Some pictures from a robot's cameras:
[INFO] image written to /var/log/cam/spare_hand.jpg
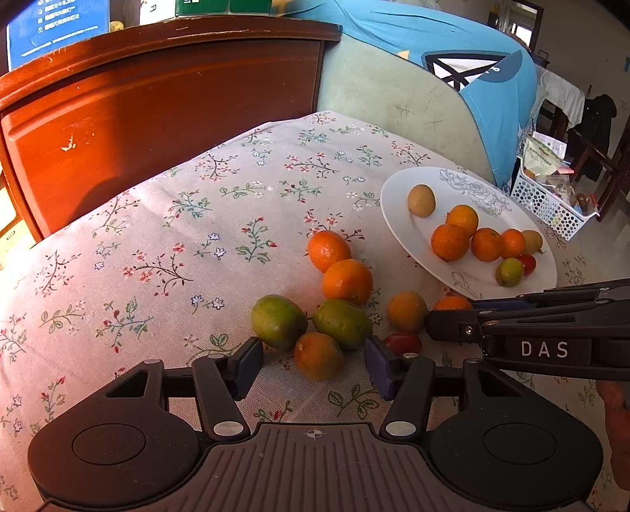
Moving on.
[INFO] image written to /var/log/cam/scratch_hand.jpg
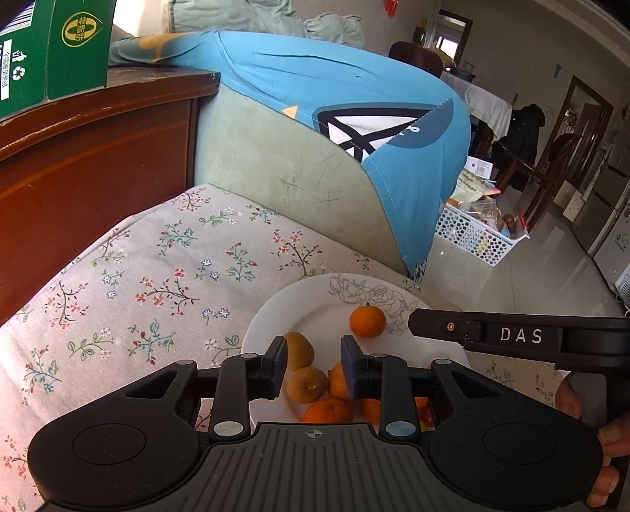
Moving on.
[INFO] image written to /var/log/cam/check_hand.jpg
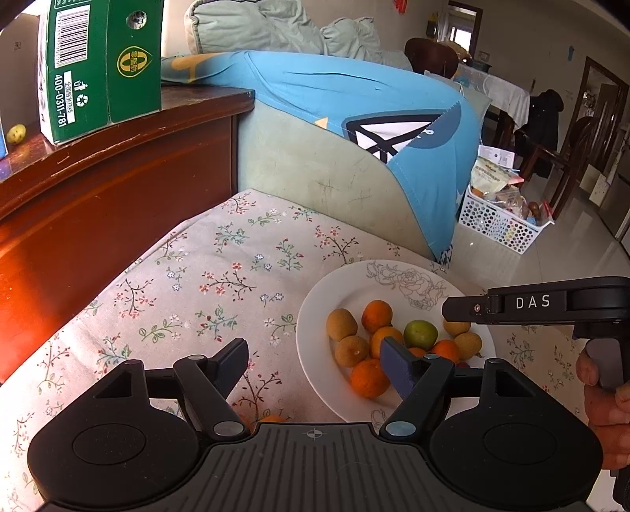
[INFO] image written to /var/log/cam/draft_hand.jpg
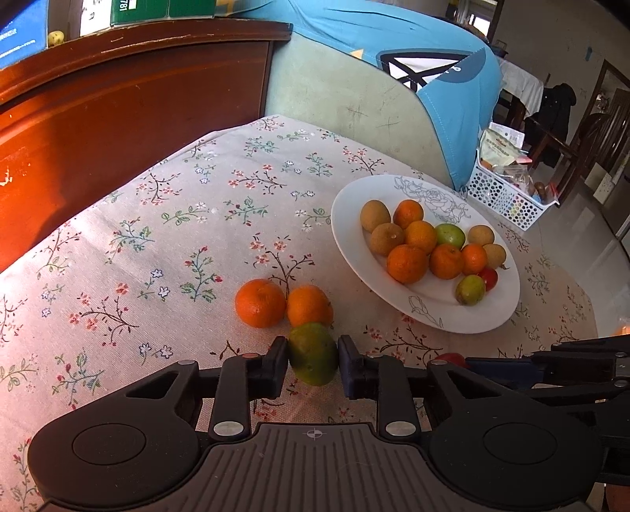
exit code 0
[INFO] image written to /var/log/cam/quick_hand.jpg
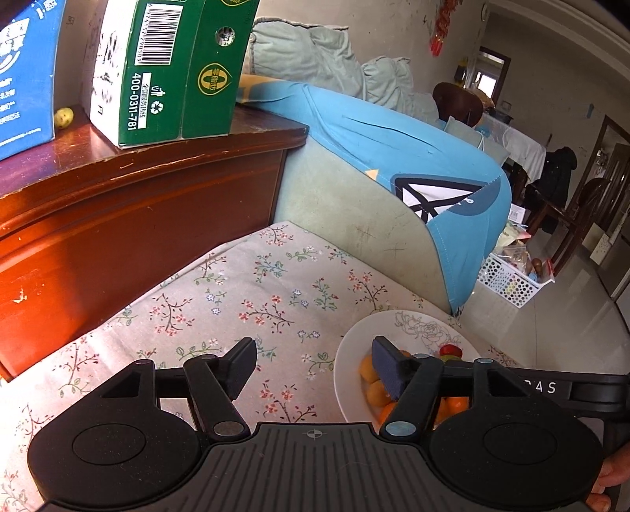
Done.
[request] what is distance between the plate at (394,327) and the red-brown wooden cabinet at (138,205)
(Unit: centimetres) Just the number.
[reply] 30.8
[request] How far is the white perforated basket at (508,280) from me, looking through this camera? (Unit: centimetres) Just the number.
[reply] 106.6
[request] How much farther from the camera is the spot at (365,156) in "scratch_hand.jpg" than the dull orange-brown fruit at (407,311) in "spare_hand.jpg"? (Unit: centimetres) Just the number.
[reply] 9.4
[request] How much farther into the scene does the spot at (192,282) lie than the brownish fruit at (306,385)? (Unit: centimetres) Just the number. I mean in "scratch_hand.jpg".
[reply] 7.1
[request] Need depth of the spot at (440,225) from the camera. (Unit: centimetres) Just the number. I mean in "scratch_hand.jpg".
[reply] 113.5
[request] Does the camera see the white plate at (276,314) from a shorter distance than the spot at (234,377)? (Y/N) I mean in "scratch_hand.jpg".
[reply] N.
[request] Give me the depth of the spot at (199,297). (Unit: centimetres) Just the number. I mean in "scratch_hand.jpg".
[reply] 24.9
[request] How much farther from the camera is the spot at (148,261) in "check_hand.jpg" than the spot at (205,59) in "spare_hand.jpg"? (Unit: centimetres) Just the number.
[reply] 6.4
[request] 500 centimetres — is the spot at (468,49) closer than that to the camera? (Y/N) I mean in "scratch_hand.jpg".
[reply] Y.
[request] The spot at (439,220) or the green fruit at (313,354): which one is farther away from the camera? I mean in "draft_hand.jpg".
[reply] spot at (439,220)
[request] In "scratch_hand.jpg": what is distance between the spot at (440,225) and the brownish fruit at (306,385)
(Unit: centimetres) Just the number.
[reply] 111.5
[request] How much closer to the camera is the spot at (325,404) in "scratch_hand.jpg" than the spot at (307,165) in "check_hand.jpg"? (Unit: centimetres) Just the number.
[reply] 19.8
